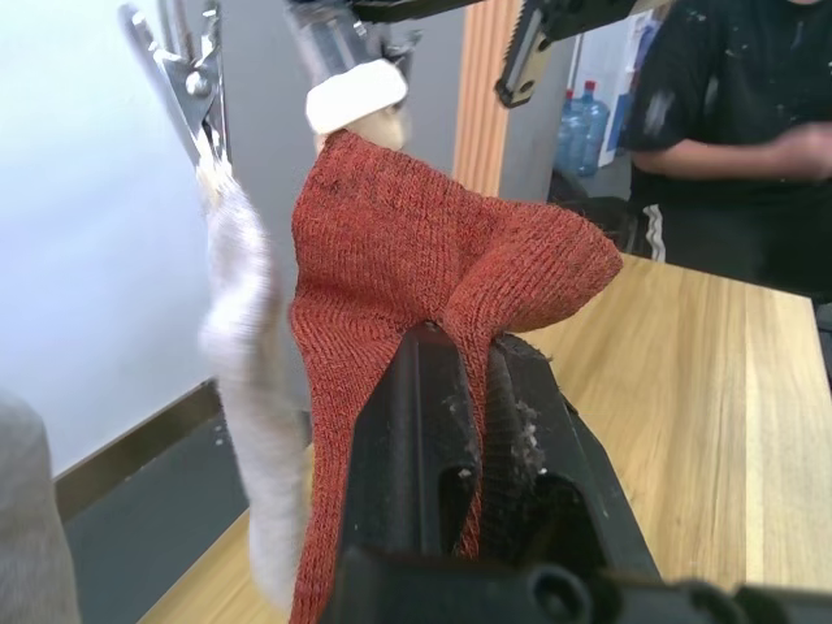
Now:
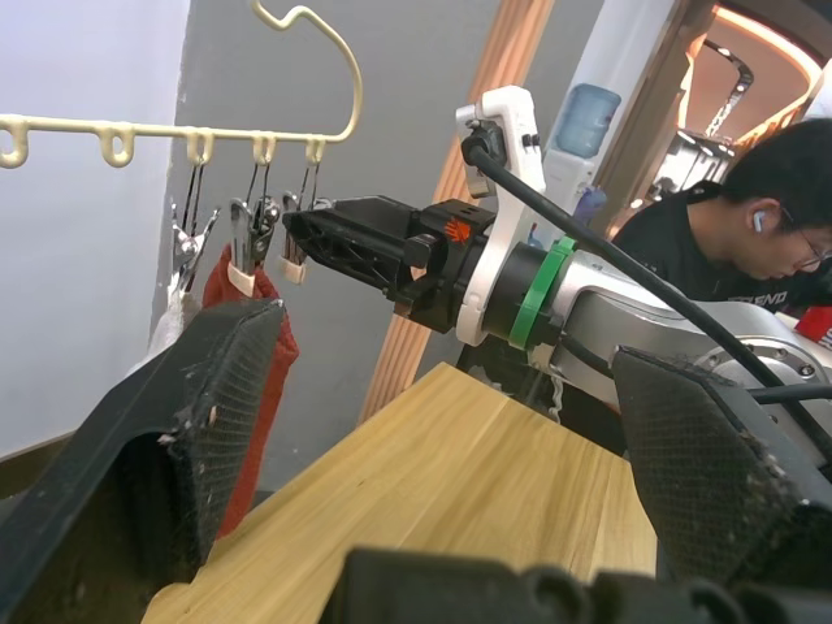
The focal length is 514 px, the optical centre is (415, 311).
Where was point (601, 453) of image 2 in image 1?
[729, 284]
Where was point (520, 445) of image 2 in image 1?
[629, 294]
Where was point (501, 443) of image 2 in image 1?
[606, 297]
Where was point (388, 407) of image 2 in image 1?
hidden
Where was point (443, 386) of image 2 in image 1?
hidden
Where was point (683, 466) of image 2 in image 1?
on the gripper
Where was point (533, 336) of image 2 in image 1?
moved
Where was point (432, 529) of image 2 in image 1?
hidden
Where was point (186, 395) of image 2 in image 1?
on the gripper
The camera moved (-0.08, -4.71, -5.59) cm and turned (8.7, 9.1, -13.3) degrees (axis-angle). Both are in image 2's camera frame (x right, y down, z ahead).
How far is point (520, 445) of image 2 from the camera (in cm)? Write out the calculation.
Same point in image 1: (629, 294)
Lens distortion: small
Without the rotation = (629, 294) rotated by (-8.7, -9.1, 13.3) degrees = (531, 409)
Parallax in y = 409 - 445 = -36 px
Pixels from centre = 409 - 311 = 98 px
Depth = (focal length * move down - pixels from centre * move ahead) / parallax = (514 * (-4.71) - 98 * (-5.59)) / (-36) = (-2420.94 - (-547.82)) / (-36) = -1873.12 / (-36) = 52.0 cm
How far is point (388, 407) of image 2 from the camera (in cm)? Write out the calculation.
Same point in image 1: hidden, so can't triangulate
Depth by eye: about 55.2 cm
